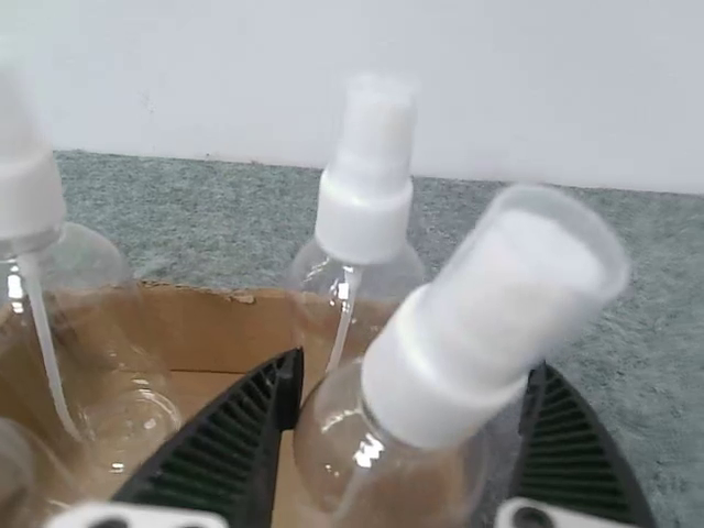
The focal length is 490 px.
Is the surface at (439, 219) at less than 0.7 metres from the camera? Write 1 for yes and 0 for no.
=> 1
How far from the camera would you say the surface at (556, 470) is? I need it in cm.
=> 8.3 centimetres
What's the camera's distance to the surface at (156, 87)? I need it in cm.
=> 28.9 centimetres
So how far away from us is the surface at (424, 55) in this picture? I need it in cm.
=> 26.7 centimetres
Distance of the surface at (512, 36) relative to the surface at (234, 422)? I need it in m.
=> 0.243 metres
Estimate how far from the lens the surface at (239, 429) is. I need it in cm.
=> 9.4 centimetres
